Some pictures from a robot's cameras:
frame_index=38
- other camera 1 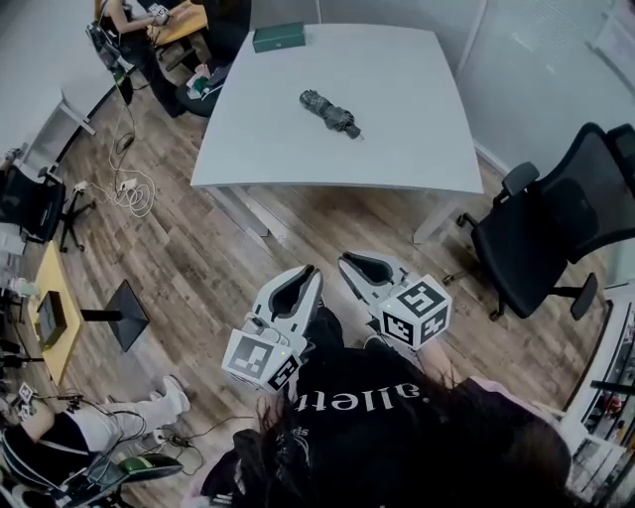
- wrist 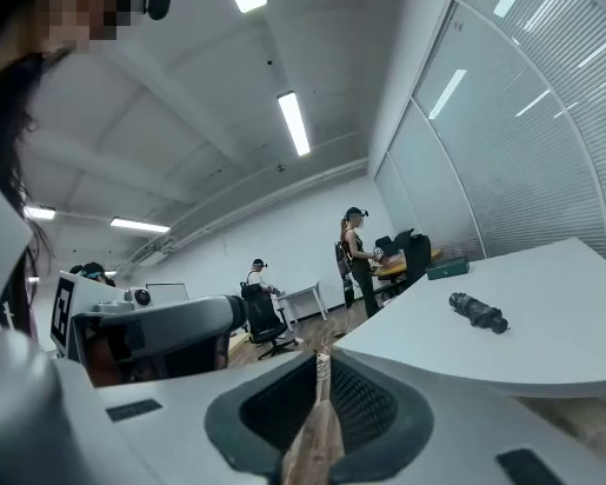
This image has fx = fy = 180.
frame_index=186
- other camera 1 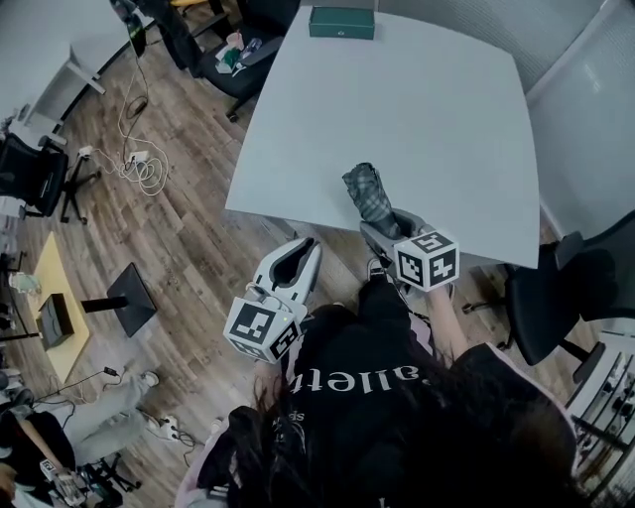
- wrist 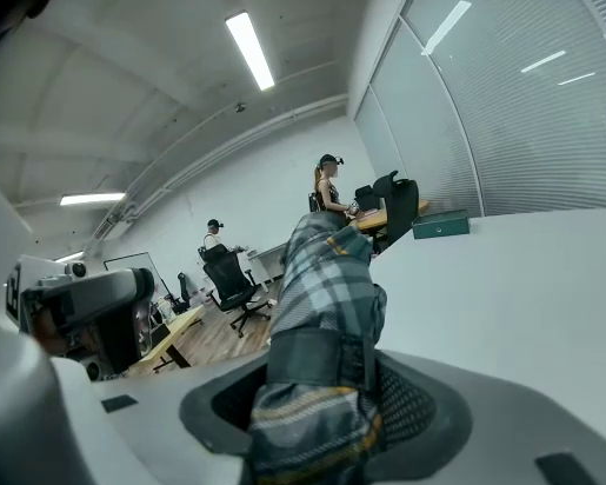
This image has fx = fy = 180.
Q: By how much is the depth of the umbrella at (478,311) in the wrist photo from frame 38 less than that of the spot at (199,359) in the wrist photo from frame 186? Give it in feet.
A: 4.9
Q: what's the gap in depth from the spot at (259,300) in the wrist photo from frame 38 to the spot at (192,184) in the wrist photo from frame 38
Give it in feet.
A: 2.8
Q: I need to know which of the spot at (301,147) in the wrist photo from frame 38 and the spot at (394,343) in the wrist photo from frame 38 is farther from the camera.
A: spot at (301,147) in the wrist photo from frame 38
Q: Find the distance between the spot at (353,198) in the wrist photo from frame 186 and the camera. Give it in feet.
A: 10.2
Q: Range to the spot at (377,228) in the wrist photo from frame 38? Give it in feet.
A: 11.1
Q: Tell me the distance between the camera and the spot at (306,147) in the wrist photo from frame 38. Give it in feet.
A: 8.2
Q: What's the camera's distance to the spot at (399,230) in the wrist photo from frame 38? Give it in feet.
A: 9.8
